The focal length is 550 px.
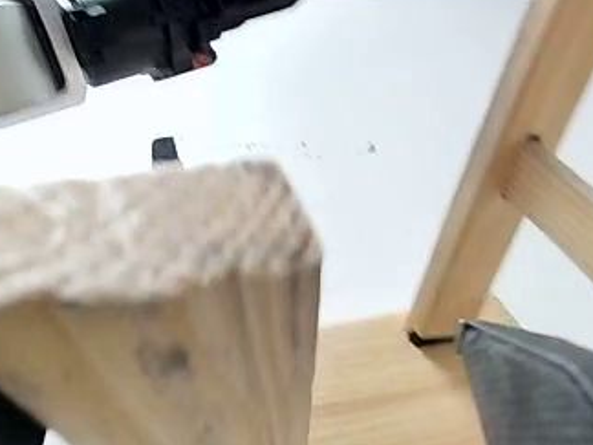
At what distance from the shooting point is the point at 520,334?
84mm

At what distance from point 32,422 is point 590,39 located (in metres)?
0.216

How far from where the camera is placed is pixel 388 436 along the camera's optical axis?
256 mm

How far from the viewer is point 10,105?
11.44 inches

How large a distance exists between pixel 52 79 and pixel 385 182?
0.272m

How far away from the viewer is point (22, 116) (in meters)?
0.298

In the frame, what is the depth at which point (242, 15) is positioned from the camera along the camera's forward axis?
0.354m

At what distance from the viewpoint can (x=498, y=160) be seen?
233mm

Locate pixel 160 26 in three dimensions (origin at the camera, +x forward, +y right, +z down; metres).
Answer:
(0.327, -0.076, -0.107)

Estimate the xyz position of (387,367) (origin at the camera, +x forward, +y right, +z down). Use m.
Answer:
(0.290, 0.048, 0.077)

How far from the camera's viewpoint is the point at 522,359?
0.077 metres

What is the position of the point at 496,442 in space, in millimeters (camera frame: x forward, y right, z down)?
(84, 31, 34)

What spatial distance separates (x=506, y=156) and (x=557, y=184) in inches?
1.05

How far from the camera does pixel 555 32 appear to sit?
207mm

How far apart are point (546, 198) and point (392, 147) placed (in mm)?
314

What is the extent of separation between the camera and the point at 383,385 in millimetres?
280
